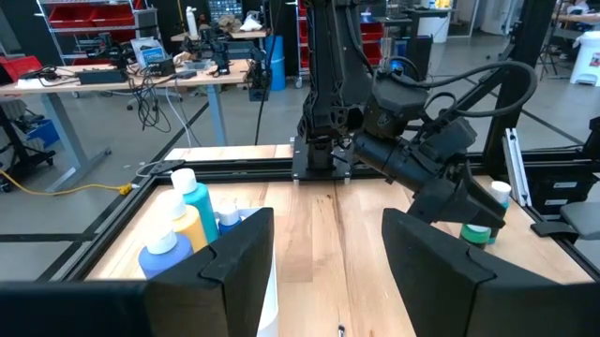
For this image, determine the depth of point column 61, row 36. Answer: 4147 millimetres
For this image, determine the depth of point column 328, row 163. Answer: 648 millimetres
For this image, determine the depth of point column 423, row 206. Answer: 343 millimetres
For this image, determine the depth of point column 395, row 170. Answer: 386 millimetres
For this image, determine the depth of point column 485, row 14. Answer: 5085 millimetres
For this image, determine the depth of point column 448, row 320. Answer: 67 millimetres
